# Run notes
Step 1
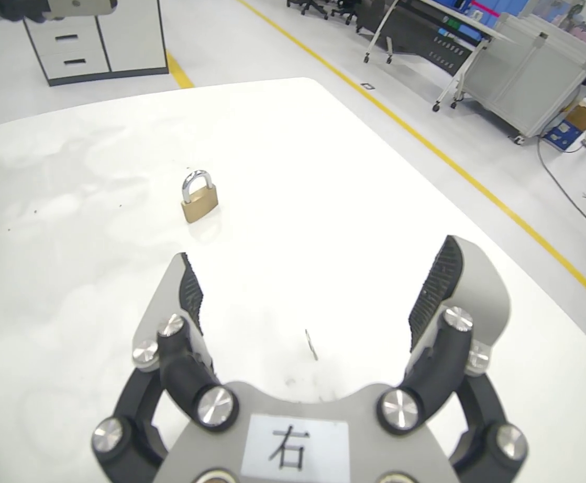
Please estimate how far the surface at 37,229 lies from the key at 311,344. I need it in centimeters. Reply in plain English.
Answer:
About 32.9 centimeters, straight-line.
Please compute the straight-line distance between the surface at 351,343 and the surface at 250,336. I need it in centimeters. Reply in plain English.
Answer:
Around 10.1 centimeters, point to point.
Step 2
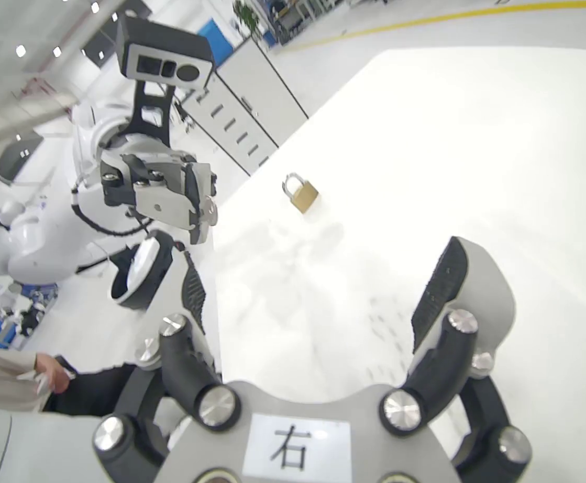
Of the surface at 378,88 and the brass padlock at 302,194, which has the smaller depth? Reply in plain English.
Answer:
Closer: the brass padlock at 302,194
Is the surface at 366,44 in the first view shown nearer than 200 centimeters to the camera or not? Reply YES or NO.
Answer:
NO
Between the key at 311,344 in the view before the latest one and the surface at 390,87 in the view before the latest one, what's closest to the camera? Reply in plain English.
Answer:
That's the key at 311,344 in the view before the latest one.
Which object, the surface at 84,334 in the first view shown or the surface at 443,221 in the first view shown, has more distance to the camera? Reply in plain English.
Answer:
The surface at 443,221 in the first view shown is further away.
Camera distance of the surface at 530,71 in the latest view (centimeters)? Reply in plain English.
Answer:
Somewhere near 26.5 centimeters.
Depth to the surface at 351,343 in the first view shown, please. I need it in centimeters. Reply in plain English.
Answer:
It's about 25.1 centimeters away.
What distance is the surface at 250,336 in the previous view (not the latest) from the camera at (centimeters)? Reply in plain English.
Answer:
Roughly 24.0 centimeters from the viewpoint.
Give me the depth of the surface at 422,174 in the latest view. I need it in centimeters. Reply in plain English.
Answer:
Its depth is about 28.8 centimeters.
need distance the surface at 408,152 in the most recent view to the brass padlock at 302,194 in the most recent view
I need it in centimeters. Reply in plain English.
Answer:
Approximately 16.3 centimeters.
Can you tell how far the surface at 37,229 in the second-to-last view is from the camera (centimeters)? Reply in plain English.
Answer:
About 26.9 centimeters from the camera.
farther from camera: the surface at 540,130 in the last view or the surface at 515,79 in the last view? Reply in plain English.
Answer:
The surface at 515,79 in the last view is the more distant one.
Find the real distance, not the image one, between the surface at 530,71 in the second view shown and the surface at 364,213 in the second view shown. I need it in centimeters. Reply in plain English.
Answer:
I'd say 25.8 centimeters.
